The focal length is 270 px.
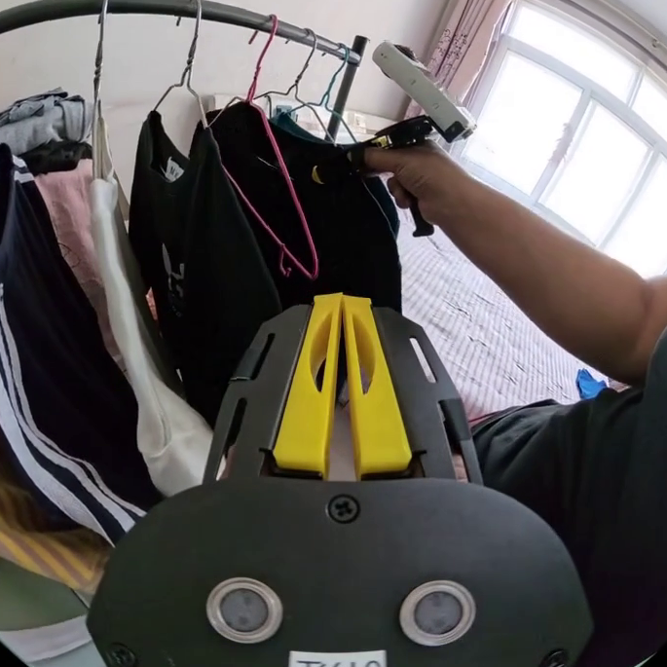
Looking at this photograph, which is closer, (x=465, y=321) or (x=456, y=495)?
(x=456, y=495)

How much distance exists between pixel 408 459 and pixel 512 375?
1655mm

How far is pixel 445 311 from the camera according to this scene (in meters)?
1.592

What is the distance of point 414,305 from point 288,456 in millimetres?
1559

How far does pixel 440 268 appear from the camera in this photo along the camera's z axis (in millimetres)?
1899

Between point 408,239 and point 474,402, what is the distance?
1357 mm

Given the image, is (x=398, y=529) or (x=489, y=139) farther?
(x=489, y=139)

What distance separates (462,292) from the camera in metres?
1.774

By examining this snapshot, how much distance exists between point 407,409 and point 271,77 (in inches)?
74.33

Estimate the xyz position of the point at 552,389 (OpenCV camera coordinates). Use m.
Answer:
(1.349, 0.391, 1.378)

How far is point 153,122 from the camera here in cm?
32.2

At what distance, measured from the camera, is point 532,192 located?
8.325 feet

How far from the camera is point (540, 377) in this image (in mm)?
1425

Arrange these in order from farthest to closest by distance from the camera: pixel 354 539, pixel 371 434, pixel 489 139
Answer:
pixel 489 139 → pixel 371 434 → pixel 354 539

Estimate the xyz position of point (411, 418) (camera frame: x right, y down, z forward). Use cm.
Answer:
(2.2, 2.4, 7.4)

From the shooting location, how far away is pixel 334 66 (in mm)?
1347

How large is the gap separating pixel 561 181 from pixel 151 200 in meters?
3.912

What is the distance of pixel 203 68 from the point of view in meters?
0.862

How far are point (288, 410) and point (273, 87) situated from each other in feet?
6.220

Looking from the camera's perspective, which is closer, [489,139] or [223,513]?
[223,513]

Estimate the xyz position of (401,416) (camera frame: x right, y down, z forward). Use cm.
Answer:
(1.9, 2.3, 7.4)

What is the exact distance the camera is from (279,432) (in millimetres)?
72

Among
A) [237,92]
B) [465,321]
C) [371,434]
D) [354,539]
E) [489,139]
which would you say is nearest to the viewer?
[354,539]
